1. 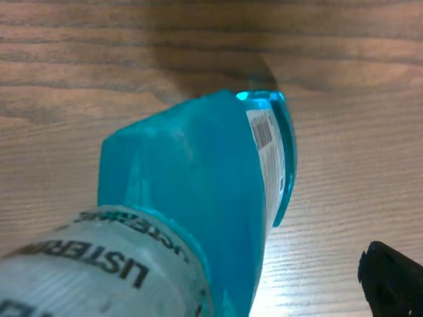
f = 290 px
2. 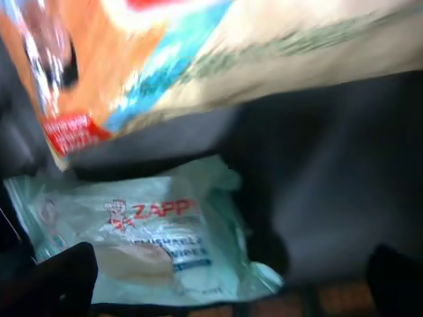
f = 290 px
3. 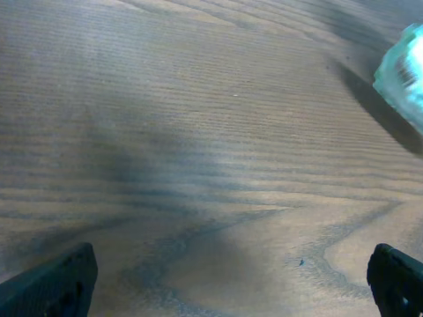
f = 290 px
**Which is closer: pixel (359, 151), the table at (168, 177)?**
the table at (168, 177)

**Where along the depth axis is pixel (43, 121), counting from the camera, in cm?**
18 centimetres

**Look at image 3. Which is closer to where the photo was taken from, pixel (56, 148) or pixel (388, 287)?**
pixel (388, 287)

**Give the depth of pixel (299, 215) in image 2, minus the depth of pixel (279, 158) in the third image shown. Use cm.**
-7 centimetres

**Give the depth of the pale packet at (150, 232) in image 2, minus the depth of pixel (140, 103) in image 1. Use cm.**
-5 centimetres

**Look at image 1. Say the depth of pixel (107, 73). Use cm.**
18 centimetres

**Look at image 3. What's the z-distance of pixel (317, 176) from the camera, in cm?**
22 centimetres

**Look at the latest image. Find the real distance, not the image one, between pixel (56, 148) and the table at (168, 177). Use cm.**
7 centimetres

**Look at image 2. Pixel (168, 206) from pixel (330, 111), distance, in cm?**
8 centimetres

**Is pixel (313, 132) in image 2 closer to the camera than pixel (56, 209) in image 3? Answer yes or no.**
yes

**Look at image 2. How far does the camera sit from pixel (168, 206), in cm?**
13 centimetres

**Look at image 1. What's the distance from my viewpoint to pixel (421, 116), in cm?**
18 centimetres

